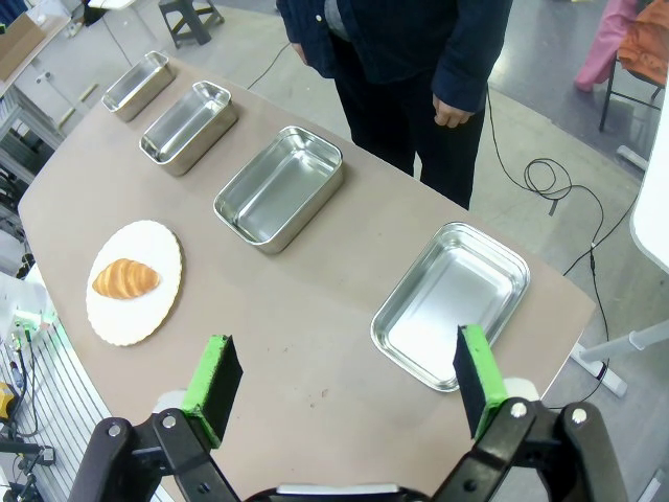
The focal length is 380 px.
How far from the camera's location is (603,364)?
109.5cm

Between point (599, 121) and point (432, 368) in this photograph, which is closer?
point (432, 368)

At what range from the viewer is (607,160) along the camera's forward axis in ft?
4.46

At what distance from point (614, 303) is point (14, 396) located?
193.3 cm

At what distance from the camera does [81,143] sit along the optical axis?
30.03 inches

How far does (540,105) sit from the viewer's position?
1.59 m

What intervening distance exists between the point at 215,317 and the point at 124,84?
0.59 meters

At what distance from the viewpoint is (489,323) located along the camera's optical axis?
426mm

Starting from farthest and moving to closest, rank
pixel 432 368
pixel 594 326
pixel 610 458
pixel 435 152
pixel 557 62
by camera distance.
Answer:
pixel 557 62 > pixel 594 326 > pixel 435 152 > pixel 432 368 > pixel 610 458

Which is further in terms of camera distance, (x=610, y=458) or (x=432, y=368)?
(x=432, y=368)

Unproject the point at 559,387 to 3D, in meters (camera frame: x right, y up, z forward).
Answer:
(0.825, -0.445, 1.139)

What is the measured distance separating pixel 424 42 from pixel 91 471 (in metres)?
0.65

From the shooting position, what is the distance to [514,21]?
1954 mm

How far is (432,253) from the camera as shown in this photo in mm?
464

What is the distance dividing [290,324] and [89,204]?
1.672 ft

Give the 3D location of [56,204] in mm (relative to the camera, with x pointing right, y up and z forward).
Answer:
(-622, 133, 712)

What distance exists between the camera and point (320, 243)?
539 mm

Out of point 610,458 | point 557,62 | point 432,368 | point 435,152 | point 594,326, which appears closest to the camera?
point 610,458

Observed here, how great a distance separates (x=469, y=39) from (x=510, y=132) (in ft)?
4.37

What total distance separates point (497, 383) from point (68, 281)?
0.77 m

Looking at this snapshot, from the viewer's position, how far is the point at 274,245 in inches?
20.37

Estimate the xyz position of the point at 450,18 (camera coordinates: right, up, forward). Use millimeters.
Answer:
(186, 375, 481)
